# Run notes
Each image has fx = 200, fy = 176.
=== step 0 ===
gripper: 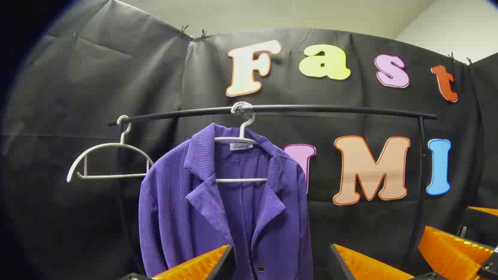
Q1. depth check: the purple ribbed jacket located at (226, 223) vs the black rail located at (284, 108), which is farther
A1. the black rail

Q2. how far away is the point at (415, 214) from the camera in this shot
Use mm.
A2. roughly 501 millimeters

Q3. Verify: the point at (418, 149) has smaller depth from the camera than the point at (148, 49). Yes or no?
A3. yes

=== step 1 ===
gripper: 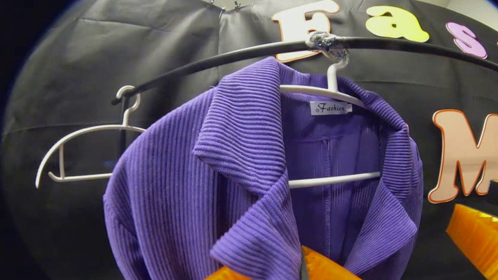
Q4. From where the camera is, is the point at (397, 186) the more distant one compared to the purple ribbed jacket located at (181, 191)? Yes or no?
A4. yes

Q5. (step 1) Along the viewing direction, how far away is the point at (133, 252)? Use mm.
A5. roughly 95 millimeters

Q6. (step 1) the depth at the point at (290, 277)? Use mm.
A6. roughly 76 millimeters

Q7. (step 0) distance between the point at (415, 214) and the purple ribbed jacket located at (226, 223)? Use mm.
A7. roughly 758 millimeters

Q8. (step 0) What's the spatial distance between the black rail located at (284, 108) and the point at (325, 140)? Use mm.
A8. roughly 344 millimeters

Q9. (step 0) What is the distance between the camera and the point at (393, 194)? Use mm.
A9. roughly 538 millimeters

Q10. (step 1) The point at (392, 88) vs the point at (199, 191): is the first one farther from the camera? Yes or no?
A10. yes

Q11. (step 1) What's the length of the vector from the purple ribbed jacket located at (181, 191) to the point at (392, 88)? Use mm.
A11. roughly 548 millimeters

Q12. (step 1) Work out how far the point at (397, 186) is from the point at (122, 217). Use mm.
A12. roughly 237 millimeters

